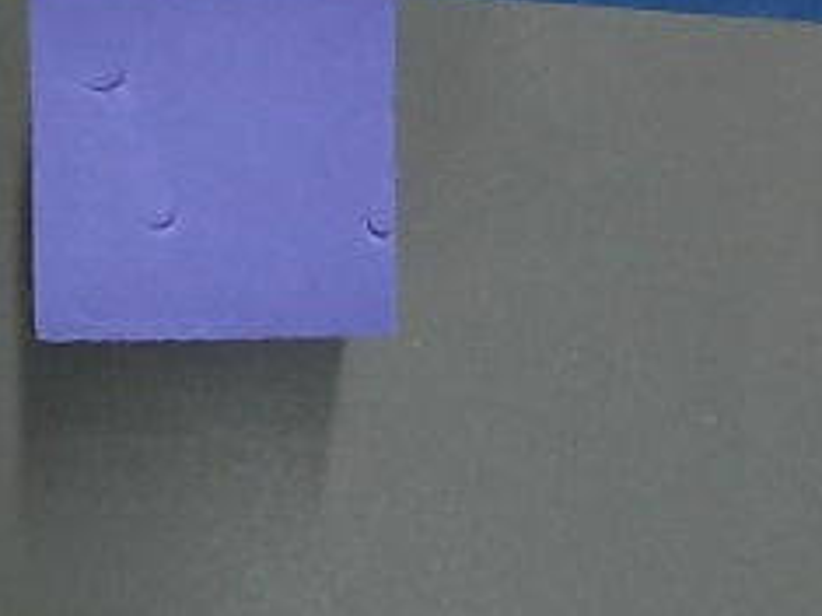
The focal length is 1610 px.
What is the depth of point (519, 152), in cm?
34.2
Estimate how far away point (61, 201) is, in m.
0.278
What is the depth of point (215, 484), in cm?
34.7
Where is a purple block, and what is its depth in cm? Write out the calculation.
Location: (208, 113)
Opposite edges: (33, 159), (393, 159)
Apparent size = 393 − 33 = 360 px
Real size ≈ 6.3 cm
Distance from the camera = focal length × real size ÷ apparent size = 1610 × 6.3 ÷ 360 = 28.2 cm
